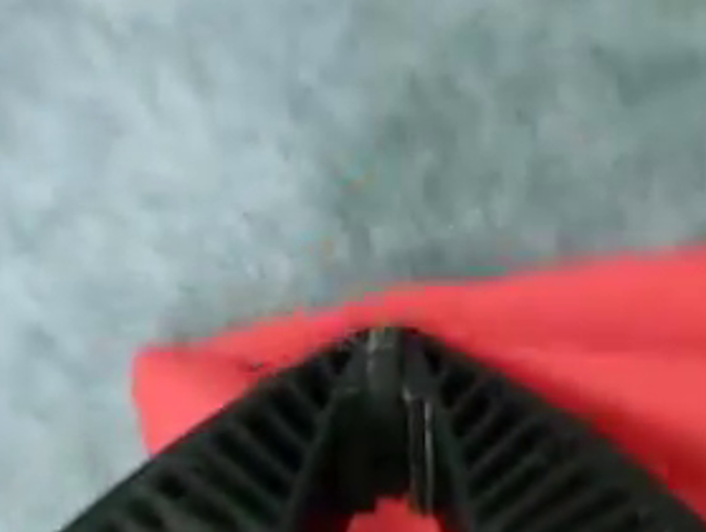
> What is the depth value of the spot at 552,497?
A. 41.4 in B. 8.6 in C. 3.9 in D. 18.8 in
C.
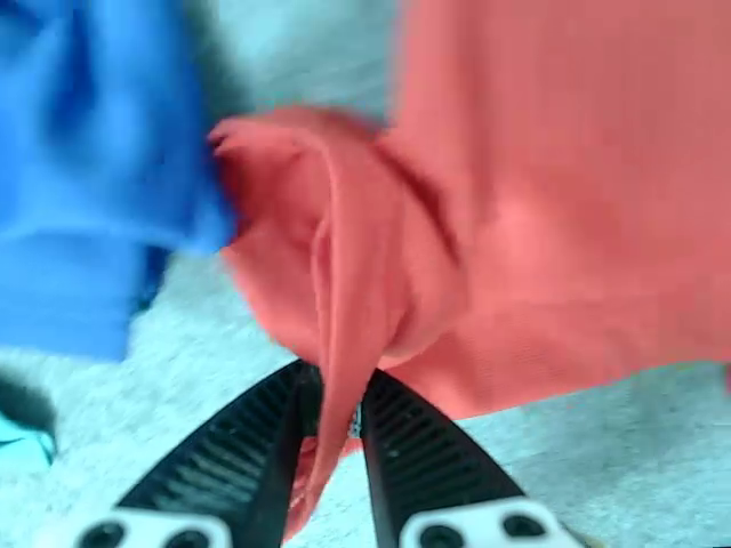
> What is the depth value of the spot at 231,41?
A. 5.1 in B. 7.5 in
A.
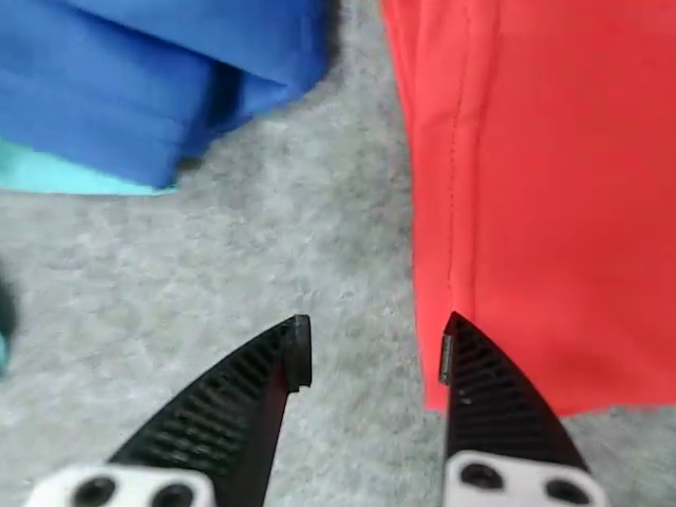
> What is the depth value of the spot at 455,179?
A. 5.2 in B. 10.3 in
A.
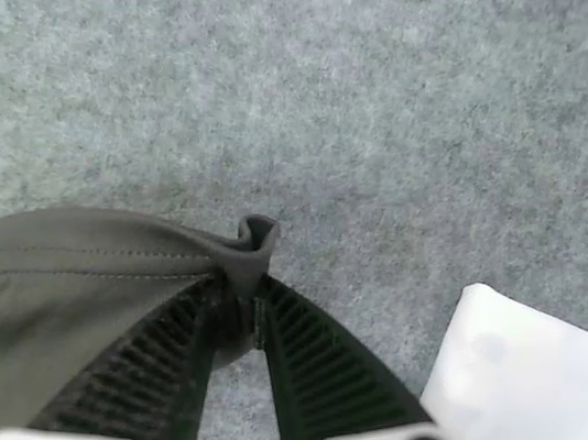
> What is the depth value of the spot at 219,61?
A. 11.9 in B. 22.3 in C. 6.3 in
C.
